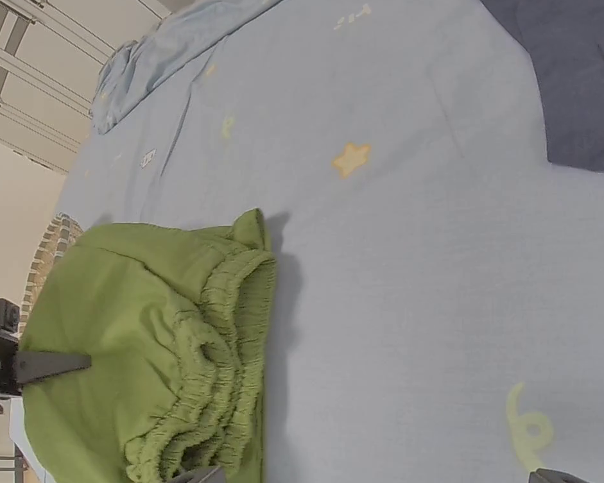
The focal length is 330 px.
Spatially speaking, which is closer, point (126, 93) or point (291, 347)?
point (291, 347)

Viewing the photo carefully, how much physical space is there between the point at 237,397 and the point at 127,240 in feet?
0.554

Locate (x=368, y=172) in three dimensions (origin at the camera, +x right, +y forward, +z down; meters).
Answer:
(0.049, 0.253, -0.054)

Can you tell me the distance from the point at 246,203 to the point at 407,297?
0.648 ft

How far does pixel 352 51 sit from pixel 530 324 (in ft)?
1.076

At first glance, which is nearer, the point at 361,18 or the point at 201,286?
the point at 201,286

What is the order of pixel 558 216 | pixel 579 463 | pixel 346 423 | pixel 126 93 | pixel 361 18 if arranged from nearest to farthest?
pixel 579 463
pixel 558 216
pixel 346 423
pixel 361 18
pixel 126 93

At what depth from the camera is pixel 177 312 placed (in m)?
0.219

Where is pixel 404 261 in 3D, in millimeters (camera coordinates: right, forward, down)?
(64, 202, 12)

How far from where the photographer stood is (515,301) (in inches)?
5.90

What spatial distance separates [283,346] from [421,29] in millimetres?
320

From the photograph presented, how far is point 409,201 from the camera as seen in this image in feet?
0.720

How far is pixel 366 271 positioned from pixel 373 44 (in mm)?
255

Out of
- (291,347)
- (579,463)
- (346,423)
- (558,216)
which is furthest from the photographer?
(291,347)

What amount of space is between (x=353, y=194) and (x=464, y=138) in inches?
3.53

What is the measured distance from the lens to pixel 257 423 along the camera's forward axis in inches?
8.27

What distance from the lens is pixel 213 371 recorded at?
0.682 ft

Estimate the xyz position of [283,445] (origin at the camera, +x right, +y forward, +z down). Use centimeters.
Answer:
(-1.8, 20.1, 13.7)

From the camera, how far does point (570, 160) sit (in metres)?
0.157

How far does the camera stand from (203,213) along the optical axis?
379 mm

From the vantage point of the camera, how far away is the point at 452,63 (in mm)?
253

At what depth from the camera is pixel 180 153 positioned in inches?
19.53

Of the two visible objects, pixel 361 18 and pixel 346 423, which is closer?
pixel 346 423
